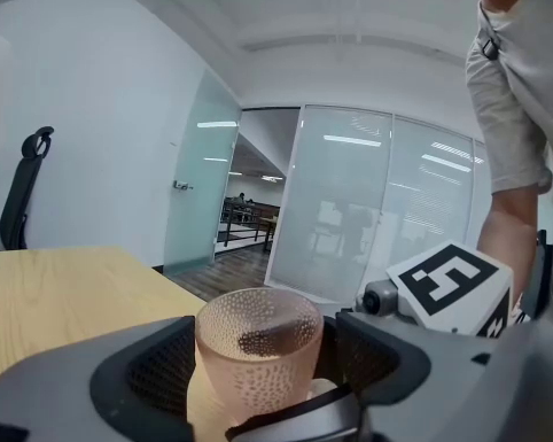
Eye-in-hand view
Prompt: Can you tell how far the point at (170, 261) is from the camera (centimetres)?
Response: 168.2 cm

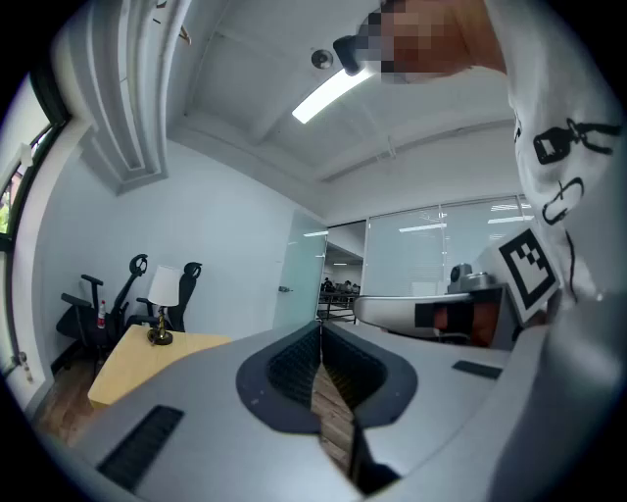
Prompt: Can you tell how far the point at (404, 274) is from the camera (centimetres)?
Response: 173.9 cm

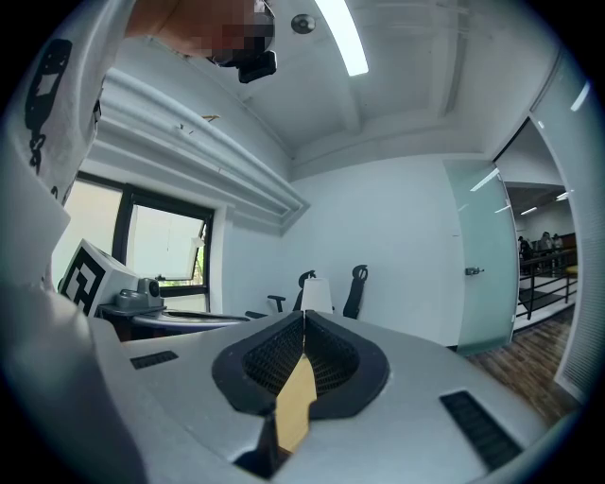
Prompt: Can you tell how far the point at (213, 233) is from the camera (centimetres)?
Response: 142.3 cm

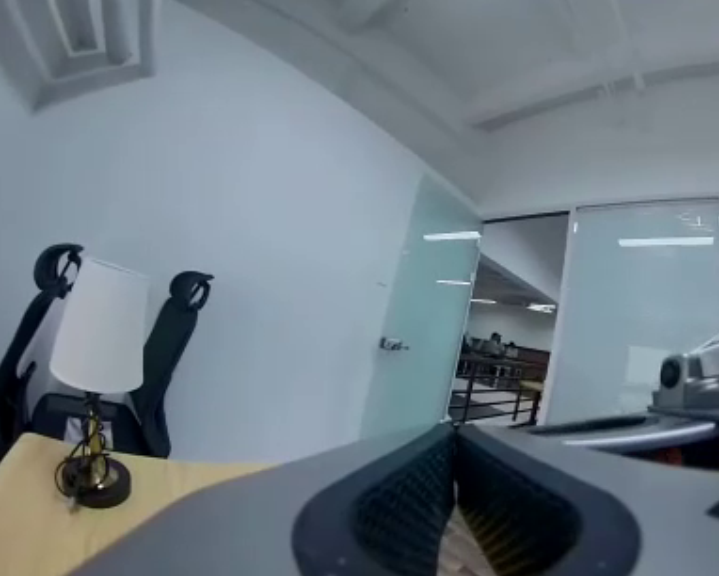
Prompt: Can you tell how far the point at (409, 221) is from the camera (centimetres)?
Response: 209.0 cm

